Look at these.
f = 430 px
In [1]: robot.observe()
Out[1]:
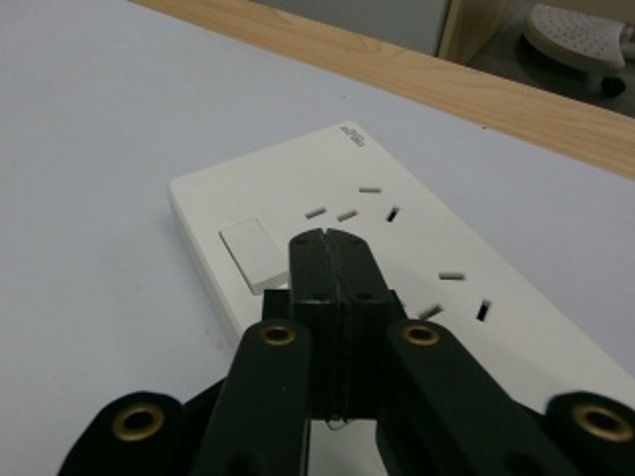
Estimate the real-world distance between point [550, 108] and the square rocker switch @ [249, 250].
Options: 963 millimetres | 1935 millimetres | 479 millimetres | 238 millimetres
238 millimetres
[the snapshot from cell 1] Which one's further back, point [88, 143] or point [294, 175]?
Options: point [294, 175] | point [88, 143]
point [88, 143]
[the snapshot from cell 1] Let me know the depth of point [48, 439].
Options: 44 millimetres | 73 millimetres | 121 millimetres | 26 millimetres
121 millimetres
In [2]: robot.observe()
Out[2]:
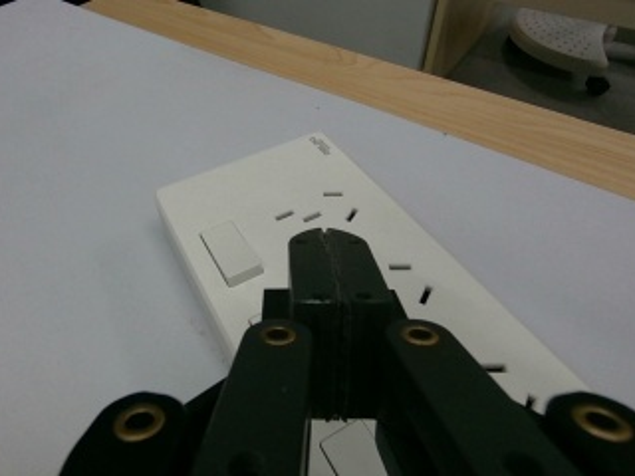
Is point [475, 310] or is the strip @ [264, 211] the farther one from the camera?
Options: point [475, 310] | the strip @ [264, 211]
the strip @ [264, 211]
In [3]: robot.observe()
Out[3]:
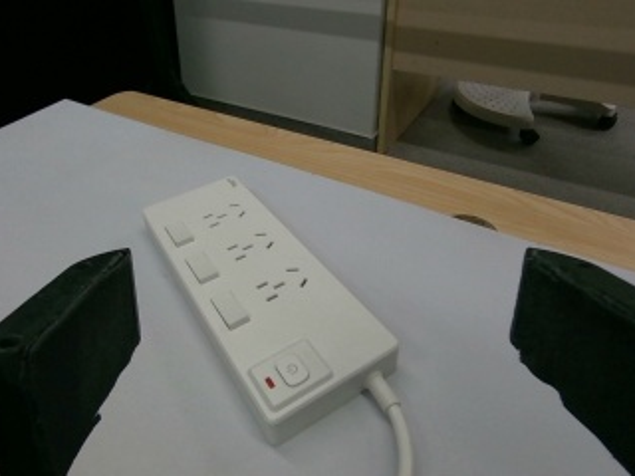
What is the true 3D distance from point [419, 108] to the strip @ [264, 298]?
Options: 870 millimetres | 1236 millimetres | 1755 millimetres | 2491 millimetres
1755 millimetres
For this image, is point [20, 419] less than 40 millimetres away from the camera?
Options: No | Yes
No
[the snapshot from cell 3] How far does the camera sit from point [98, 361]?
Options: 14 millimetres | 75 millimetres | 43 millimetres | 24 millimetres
75 millimetres
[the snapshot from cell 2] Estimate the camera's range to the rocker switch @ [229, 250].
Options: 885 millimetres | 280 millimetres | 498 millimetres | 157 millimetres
157 millimetres
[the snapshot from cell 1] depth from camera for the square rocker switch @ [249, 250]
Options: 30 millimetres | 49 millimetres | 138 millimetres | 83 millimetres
138 millimetres
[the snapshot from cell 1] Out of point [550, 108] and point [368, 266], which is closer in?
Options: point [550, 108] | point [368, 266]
point [368, 266]
